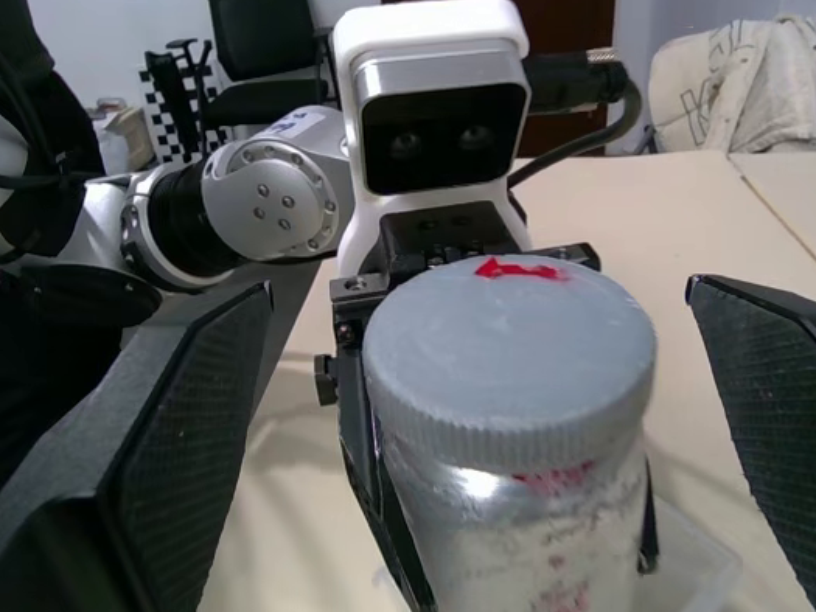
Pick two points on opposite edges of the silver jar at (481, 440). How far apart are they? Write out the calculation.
Real span ≈ 4.2 cm
Edges: (381, 440), (641, 440)
Span in pixels = 641 - 381 = 260 px
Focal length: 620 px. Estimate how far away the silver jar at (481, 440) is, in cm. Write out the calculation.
Depth = focal length · real span / span in pixels = 620 · 4.2 / 260 = 10.0 cm
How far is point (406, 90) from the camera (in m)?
0.140
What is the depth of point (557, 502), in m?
0.092
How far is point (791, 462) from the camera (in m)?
0.075
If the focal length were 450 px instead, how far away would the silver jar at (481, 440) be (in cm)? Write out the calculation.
Depth = focal length · real span / span in pixels = 450 · 4.2 / 260 = 7.3 cm
